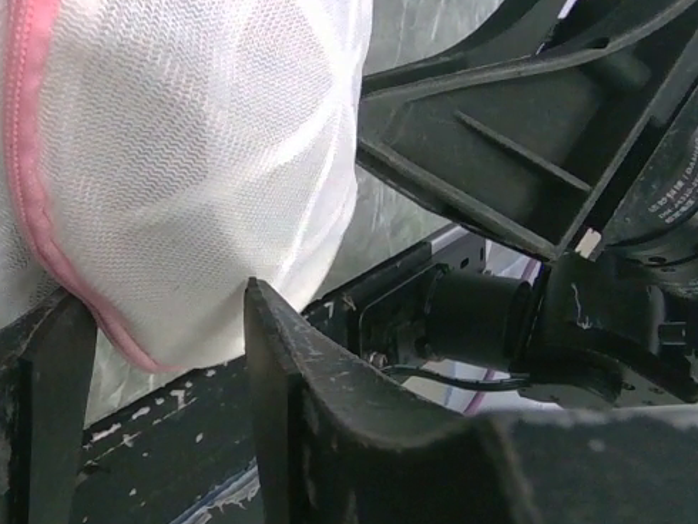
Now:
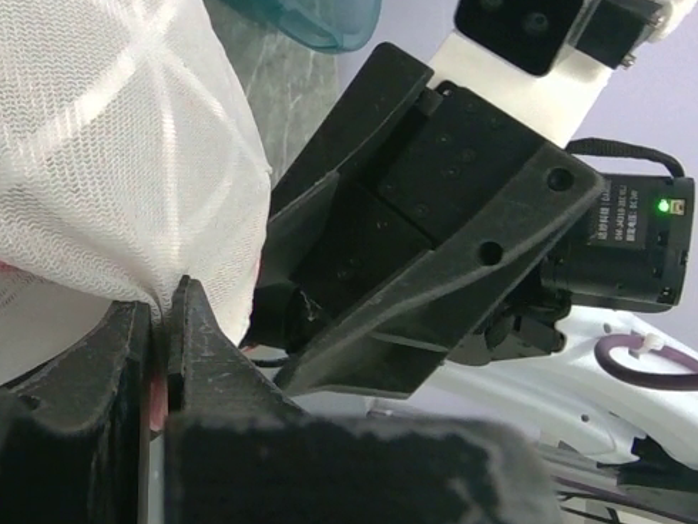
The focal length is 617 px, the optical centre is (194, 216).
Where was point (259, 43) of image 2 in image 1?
out of view
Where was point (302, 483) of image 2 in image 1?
on the gripper
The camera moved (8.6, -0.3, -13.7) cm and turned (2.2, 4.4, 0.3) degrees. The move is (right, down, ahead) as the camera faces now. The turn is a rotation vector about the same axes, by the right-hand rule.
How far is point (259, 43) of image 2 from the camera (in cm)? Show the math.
Match in image 1: out of view, so can't triangulate
Depth ≈ 59.9 cm
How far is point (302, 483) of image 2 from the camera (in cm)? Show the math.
Match in image 1: it moves with the camera, so can't triangulate
Depth ≈ 3.1 cm
